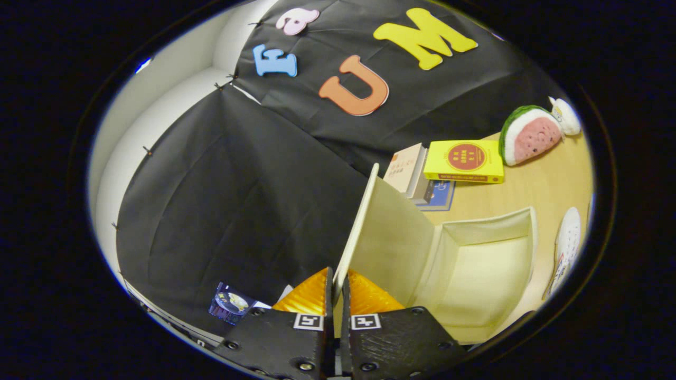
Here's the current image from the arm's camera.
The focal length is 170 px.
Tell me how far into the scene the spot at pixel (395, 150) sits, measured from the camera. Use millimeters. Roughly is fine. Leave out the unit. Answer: 845
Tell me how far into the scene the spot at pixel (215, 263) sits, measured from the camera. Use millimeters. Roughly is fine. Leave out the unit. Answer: 603
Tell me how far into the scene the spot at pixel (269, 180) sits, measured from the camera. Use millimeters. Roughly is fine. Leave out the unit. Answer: 816
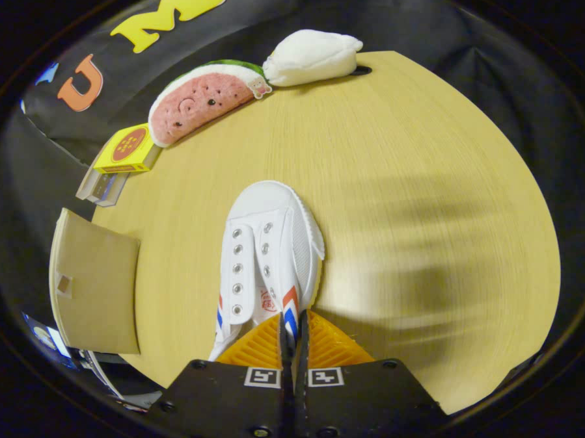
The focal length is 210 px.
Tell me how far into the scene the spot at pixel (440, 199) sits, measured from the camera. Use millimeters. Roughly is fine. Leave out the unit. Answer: 147
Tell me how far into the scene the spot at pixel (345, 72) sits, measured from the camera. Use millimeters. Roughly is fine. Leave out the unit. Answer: 255
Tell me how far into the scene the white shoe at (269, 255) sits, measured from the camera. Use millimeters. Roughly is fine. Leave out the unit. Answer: 152
